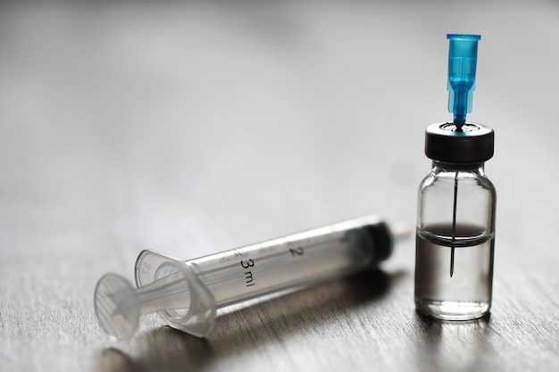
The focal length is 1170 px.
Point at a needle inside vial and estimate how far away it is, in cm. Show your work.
Location: (454, 227)
Edge pixels: (451, 276), (456, 170)
Size in pixels = √((456 - 451)² + (276 - 170)²) = 106 px
True size ≈ 2.0 cm
Distance from the camera = focal length · true size / size in pixels = 1170 · 2.0 / 106 = 22.1 cm
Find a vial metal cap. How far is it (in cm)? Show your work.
Location: (459, 143)
Edge pixels: (425, 142), (493, 144)
Size in pixels = √((493 - 425)² + (144 - 142)²) = 68 px
True size ≈ 1.3 cm
Distance from the camera = focal length · true size / size in pixels = 1170 · 1.3 / 68 = 22.4 cm
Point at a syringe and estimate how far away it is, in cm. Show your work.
Location: (238, 275)
Edge pixels: (96, 312), (407, 232)
Size in pixels = √((407 - 96)² + (312 - 232)²) = 321 px
True size ≈ 6.3 cm
Distance from the camera = focal length · true size / size in pixels = 1170 · 6.3 / 321 = 23.0 cm
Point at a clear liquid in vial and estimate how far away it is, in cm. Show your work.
Location: (463, 277)
Edge pixels: (451, 224), (454, 319)
Size in pixels = √((454 - 451)² + (319 - 224)²) = 95 px
True size ≈ 1.8 cm
Distance from the camera = focal length · true size / size in pixels = 1170 · 1.8 / 95 = 22.2 cm
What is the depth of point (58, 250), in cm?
26.2
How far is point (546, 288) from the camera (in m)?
0.241
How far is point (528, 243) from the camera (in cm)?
26.3
